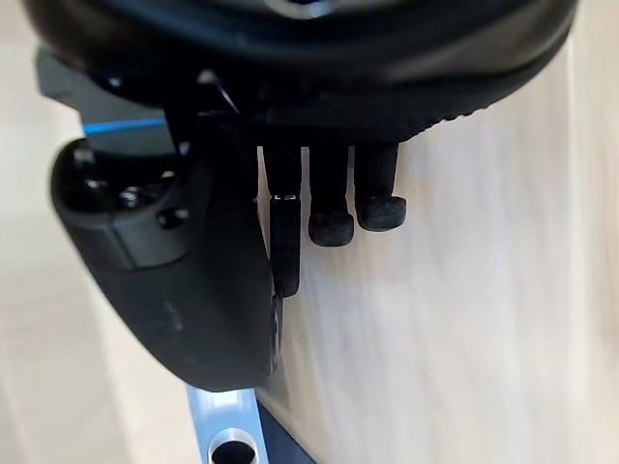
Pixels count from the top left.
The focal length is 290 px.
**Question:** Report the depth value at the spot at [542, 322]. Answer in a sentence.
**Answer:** The camera is separated from the spot at [542, 322] by 11.0 centimeters.

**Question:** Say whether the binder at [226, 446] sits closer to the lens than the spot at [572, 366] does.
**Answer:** no

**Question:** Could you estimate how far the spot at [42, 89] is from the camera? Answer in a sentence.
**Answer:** From the lens, the spot at [42, 89] is about 4.1 centimeters away.

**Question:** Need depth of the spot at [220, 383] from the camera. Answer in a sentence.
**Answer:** From the viewpoint of this photo, the spot at [220, 383] is 7.4 centimeters away.

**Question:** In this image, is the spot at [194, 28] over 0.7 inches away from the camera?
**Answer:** yes

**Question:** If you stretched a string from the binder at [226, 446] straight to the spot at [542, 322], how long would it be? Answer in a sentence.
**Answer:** Between the binder at [226, 446] and the spot at [542, 322], the distance is 15.7 centimeters.

